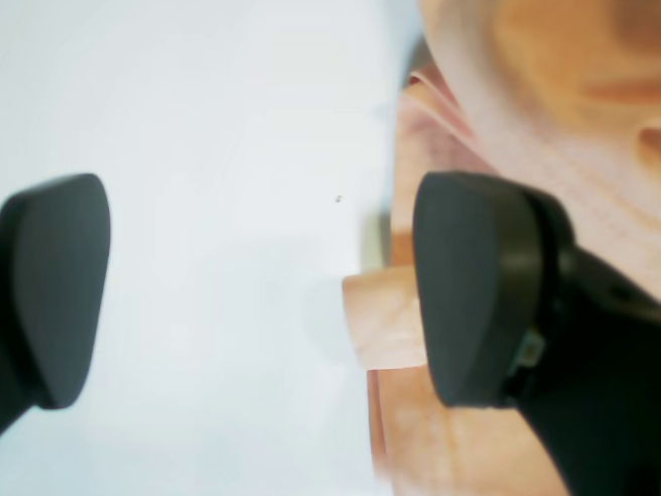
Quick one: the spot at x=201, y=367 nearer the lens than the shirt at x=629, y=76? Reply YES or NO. NO
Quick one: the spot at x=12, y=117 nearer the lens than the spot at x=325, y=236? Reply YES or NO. NO
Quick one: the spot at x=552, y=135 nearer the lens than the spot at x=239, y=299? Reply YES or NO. YES
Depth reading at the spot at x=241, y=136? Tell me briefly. From the viewpoint of this photo, the spot at x=241, y=136 is 21.6 centimetres away.
